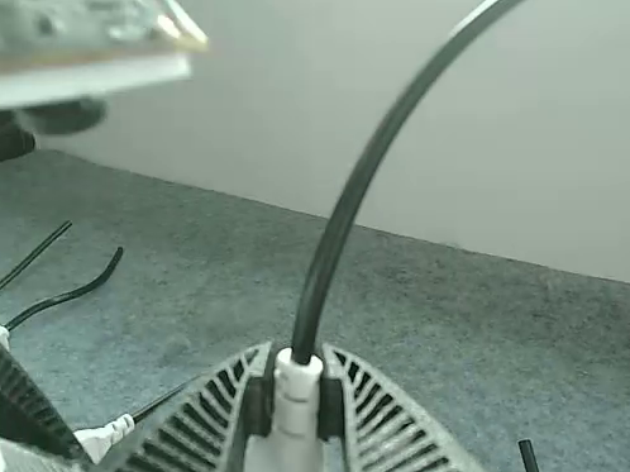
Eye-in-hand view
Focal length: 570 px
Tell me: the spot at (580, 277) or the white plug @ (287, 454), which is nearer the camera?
the white plug @ (287, 454)
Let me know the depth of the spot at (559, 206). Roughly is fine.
410 millimetres
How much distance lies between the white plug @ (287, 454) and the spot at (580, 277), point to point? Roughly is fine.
362 millimetres
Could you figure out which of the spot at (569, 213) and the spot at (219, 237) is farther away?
the spot at (219, 237)
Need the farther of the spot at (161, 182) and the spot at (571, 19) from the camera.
the spot at (161, 182)
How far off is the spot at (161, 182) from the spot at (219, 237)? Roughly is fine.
149 millimetres
